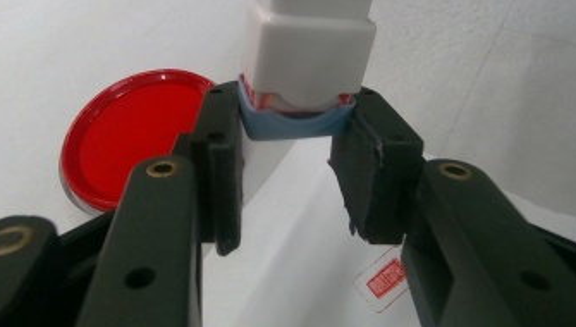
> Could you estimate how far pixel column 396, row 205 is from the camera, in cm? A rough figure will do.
I'd estimate 8 cm.
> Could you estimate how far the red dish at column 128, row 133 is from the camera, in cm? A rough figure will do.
I'd estimate 16 cm.
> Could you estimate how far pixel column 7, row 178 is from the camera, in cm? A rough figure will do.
I'd estimate 17 cm.
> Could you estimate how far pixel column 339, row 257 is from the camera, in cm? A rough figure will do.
I'd estimate 14 cm.
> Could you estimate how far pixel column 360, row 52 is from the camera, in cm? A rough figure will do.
I'd estimate 9 cm.
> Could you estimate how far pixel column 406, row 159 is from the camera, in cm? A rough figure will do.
I'd estimate 8 cm.
